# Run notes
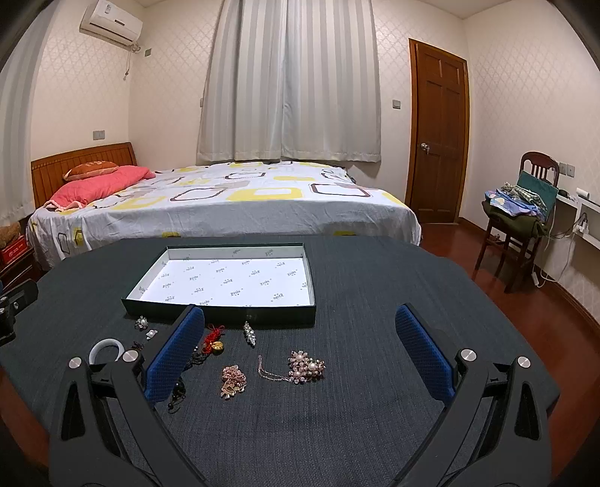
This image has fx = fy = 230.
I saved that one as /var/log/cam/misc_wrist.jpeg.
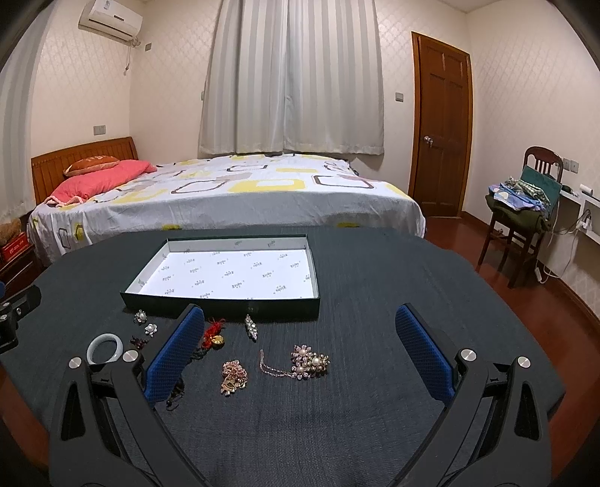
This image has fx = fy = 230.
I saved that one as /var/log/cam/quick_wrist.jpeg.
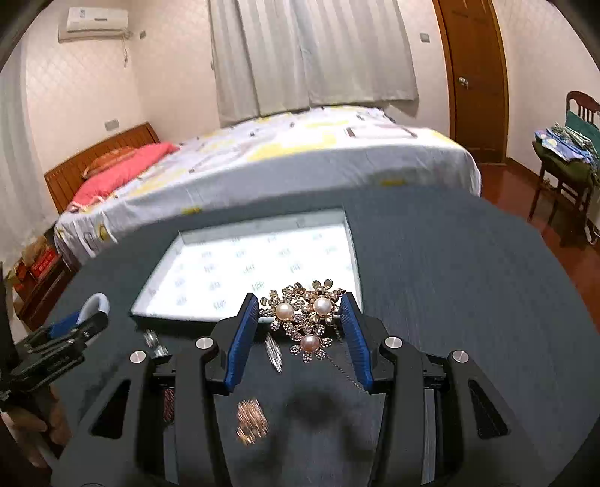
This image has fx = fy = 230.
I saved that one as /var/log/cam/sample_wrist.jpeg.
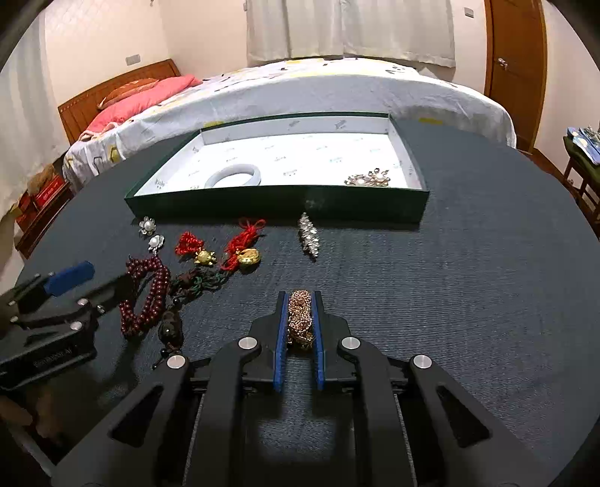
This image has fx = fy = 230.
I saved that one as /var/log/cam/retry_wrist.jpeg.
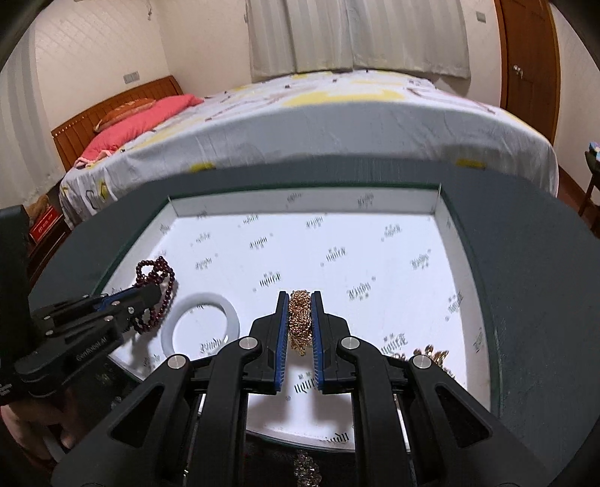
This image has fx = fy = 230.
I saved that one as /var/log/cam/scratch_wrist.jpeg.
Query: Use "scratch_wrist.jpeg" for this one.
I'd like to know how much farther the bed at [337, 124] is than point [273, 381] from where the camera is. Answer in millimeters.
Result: 312
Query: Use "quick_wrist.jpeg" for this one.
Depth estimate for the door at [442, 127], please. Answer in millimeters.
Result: 1842
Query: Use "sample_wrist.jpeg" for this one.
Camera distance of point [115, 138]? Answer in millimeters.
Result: 1388
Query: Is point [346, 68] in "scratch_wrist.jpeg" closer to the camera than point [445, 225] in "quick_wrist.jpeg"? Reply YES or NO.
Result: YES
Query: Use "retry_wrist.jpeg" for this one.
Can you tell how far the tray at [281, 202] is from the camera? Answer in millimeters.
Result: 192
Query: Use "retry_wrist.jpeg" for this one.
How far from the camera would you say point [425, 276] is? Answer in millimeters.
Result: 148
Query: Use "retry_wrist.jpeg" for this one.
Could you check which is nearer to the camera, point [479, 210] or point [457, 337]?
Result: point [457, 337]
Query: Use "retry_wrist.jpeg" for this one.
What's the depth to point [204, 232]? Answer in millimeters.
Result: 209
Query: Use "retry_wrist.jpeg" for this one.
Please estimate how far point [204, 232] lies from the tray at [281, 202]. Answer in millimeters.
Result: 81
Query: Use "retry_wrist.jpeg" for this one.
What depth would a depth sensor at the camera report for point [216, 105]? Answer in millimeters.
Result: 543
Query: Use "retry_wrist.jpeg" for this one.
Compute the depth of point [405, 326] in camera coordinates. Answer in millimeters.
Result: 126
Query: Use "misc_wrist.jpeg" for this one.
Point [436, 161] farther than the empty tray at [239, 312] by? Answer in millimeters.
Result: 1710
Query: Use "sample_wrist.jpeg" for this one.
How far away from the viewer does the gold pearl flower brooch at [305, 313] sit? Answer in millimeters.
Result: 124
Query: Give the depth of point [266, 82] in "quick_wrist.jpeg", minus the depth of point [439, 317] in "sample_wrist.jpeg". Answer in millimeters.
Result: 1431
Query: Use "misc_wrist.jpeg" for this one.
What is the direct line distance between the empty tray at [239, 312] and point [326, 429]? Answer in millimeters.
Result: 197
